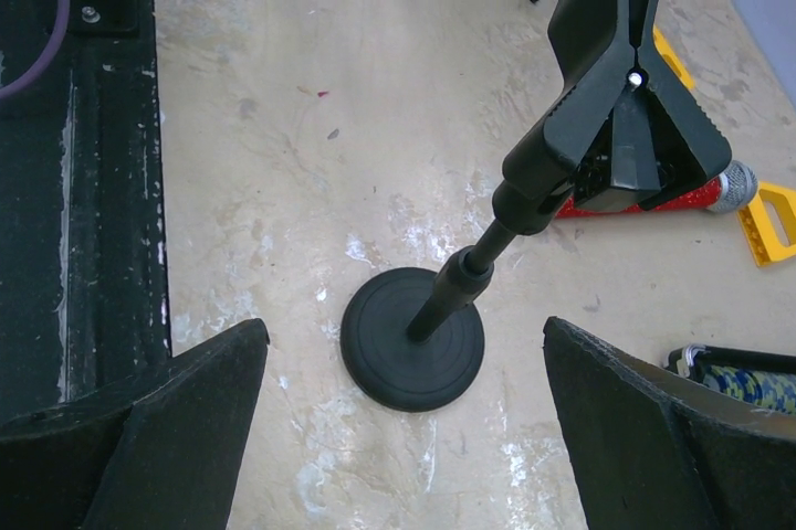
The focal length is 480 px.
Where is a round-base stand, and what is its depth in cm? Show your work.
Pixel: (410, 374)
Edge pixels: (356, 295), (466, 389)
Apparent size = sqrt((466 - 356)^2 + (389 - 295)^2) = 145 px
True size ≈ 10.6 cm
Distance from the camera = focal length * true size / apparent size = 480 * 10.6 / 145 = 35.1 cm
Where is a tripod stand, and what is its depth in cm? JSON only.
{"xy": [625, 146], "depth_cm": 11.9}
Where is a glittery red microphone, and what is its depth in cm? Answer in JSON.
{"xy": [729, 190], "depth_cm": 44.2}
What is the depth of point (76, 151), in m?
0.364
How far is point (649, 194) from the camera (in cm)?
12.3
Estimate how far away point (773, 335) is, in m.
0.441
